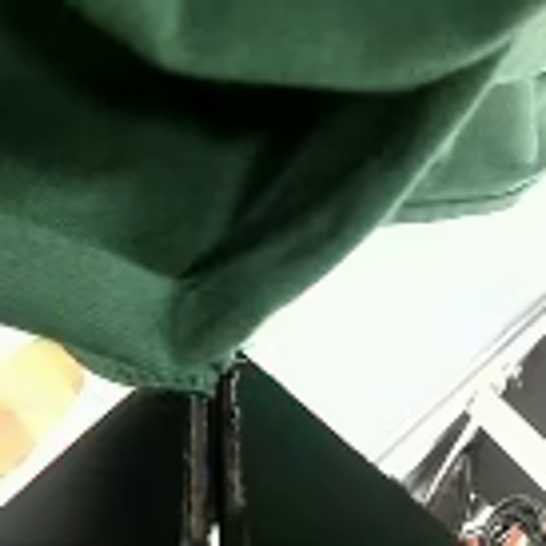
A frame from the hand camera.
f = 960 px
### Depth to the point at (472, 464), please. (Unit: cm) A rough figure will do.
72 centimetres

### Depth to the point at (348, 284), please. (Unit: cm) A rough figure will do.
32 centimetres

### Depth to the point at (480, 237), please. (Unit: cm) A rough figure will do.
43 centimetres

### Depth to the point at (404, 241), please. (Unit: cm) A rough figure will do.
34 centimetres

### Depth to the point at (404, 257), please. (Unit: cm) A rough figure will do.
36 centimetres

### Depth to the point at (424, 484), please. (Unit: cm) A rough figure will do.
70 centimetres

